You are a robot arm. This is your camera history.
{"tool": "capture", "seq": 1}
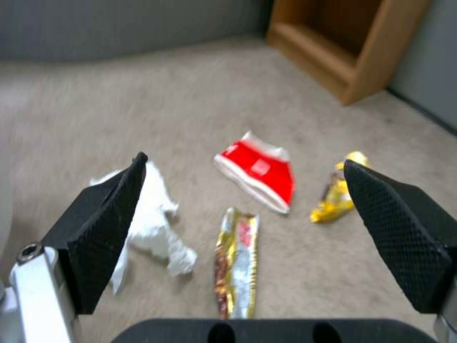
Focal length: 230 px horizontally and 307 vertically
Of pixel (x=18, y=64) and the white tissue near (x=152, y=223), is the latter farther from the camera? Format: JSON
{"answer": false}
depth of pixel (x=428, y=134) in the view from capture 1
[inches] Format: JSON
{"answer_in": 25.5}
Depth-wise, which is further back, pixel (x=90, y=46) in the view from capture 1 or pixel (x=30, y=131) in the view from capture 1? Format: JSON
{"answer": "pixel (x=90, y=46) in the view from capture 1"}
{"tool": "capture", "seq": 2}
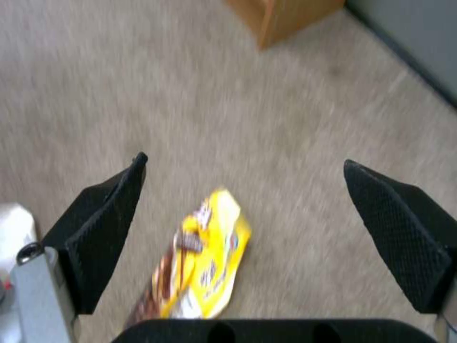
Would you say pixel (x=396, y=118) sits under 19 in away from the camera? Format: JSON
{"answer": true}
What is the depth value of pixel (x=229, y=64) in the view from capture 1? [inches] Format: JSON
{"answer_in": 29.1}
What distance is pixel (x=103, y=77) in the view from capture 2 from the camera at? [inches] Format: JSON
{"answer_in": 12.3}
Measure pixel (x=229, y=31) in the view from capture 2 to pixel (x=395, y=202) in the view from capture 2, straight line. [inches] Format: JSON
{"answer_in": 14.0}
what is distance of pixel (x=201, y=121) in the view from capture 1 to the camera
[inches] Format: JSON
{"answer_in": 20.3}
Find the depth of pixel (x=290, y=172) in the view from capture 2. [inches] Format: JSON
{"answer_in": 12.6}
